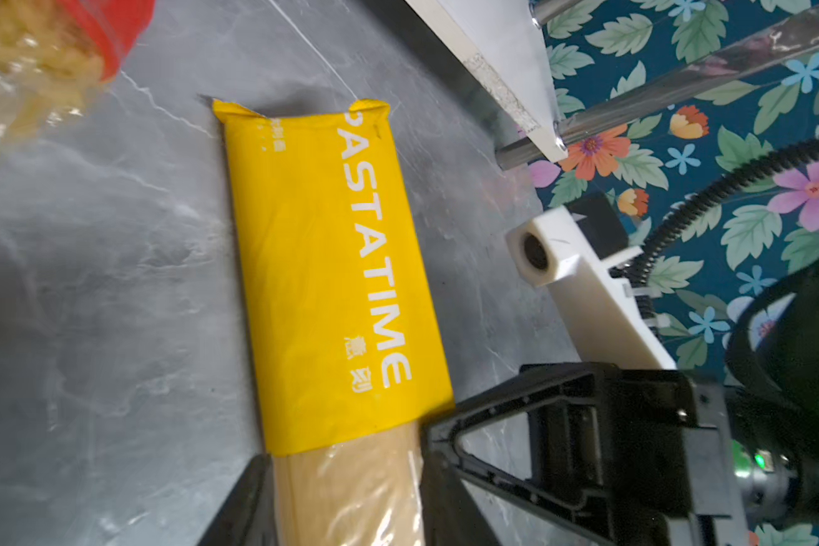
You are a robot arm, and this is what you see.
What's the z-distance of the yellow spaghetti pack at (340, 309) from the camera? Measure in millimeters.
188 mm.
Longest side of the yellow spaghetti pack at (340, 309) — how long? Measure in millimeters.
143 mm.
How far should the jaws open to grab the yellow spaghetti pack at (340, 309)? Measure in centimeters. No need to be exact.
9 cm.
